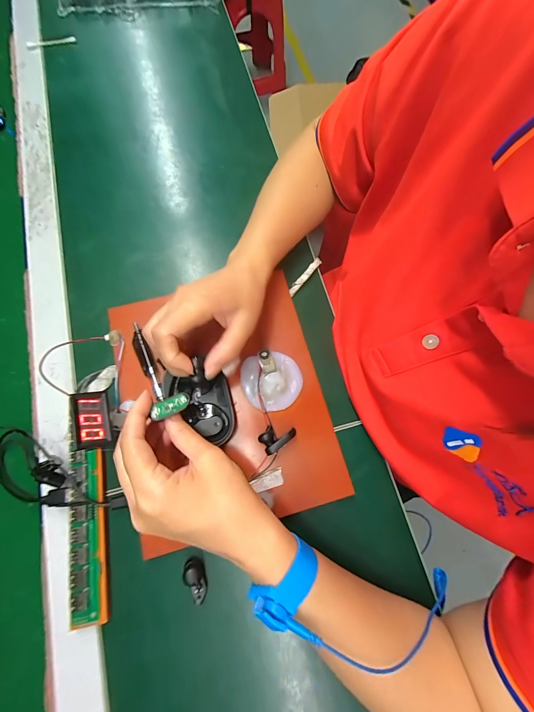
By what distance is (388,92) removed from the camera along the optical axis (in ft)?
0.747

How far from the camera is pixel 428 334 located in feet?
0.792

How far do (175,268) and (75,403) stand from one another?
190mm

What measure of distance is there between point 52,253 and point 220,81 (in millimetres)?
349

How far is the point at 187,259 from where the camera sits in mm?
364

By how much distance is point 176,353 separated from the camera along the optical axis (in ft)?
0.753

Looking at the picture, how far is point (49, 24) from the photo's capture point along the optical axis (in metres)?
0.429

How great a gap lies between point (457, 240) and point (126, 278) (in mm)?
335

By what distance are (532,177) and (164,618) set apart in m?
0.428

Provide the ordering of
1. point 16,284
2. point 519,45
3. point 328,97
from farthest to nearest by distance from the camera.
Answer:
point 328,97, point 16,284, point 519,45

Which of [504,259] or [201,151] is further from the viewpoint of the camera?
[201,151]

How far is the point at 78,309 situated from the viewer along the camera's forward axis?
1.106ft

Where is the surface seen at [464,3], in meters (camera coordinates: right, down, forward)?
(0.118, -0.210, 0.177)

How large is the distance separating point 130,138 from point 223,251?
212mm

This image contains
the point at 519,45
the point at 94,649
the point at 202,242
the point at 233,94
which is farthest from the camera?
the point at 233,94

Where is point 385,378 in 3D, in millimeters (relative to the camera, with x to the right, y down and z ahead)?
(106, 20, 265)

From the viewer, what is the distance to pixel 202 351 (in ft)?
0.987

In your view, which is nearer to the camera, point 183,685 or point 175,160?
point 183,685

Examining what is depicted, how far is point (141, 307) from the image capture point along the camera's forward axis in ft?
1.057

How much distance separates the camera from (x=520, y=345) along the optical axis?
0.545 feet

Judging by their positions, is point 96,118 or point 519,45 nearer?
point 519,45

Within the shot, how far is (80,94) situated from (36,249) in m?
0.242

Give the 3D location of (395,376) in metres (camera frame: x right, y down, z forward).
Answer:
(0.112, 0.018, 0.259)
